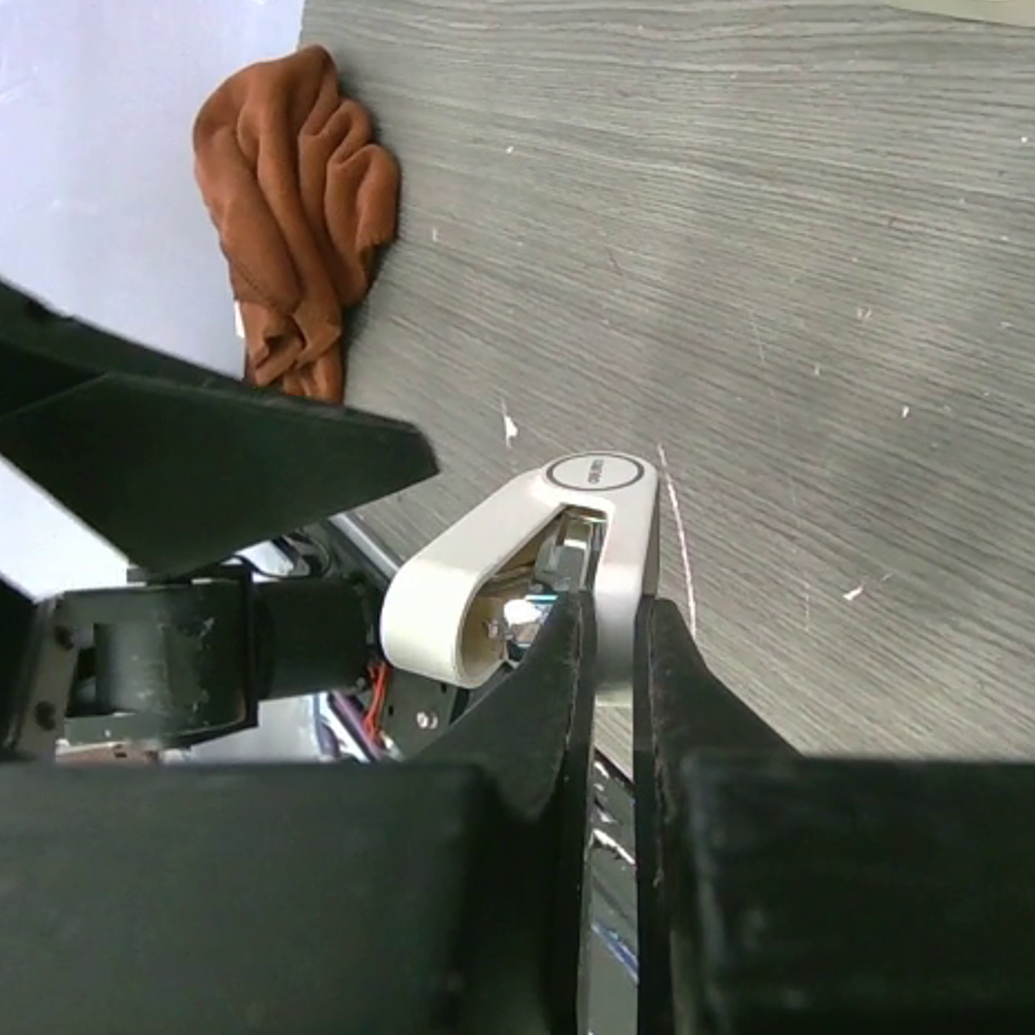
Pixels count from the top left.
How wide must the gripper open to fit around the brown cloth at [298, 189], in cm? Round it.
I'd put it at 9cm.

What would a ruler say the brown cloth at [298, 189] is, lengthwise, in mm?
Best guess, 152mm.

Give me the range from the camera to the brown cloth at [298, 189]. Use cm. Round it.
It's roughly 47cm from the lens.

